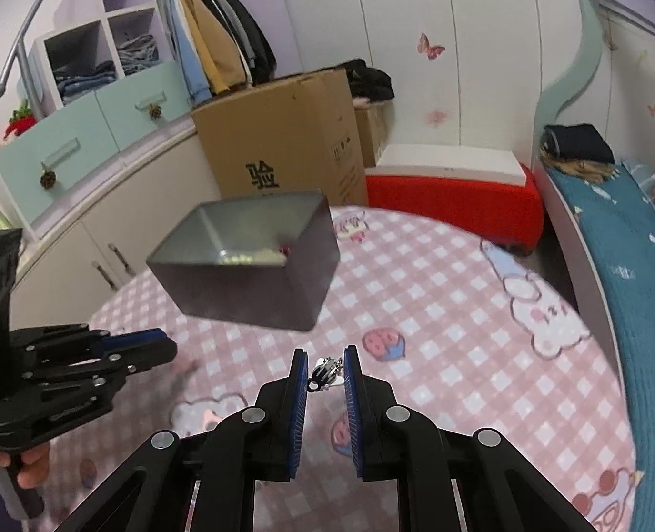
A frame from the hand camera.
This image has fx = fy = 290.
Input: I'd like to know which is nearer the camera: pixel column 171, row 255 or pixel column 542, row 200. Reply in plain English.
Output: Closer: pixel column 171, row 255
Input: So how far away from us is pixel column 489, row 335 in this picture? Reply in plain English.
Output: Roughly 184 millimetres.
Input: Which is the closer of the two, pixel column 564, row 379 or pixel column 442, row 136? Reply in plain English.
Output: Pixel column 564, row 379 is closer.
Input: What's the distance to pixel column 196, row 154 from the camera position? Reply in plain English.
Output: 911 millimetres or so.
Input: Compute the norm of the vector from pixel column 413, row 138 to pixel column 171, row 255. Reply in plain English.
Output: They're about 1402 millimetres apart.
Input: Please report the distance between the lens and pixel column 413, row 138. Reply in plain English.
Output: 1355 millimetres or so.
